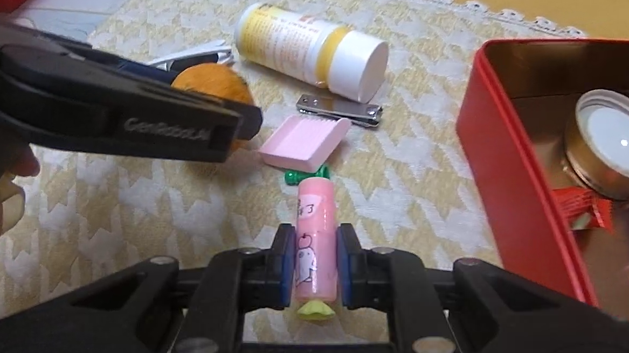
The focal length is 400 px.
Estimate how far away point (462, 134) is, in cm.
23.9
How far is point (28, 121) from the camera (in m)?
0.083
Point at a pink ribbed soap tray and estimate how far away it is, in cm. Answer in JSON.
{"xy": [303, 142], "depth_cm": 22.7}
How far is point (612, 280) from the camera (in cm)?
17.2
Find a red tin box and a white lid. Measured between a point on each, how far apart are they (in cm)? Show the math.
Red tin box: pixel (524, 86), depth ≈ 24.3 cm
White lid: pixel (357, 74), depth ≈ 24.1 cm
Difference in the image plane ≈ 11.5 cm
Depth difference = 24.3 - 24.1 = 0.2 cm
Straight-line distance = √(difference in the image plane² + depth difference²) = √(11.5² + 0.2²) = 11.5 cm
